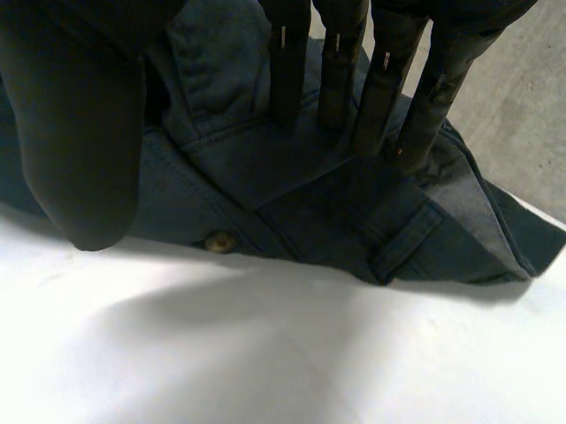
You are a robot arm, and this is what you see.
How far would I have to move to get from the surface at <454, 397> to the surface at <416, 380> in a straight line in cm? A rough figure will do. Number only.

2

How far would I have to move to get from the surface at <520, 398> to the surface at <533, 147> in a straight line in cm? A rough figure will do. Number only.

48

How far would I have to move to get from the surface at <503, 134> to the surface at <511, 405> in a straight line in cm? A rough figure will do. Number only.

50

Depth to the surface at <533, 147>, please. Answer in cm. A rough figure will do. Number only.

53

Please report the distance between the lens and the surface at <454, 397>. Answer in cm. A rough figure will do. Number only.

16

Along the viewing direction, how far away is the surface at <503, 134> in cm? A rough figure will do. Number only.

55

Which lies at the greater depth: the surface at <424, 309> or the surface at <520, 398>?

surface at <424, 309>

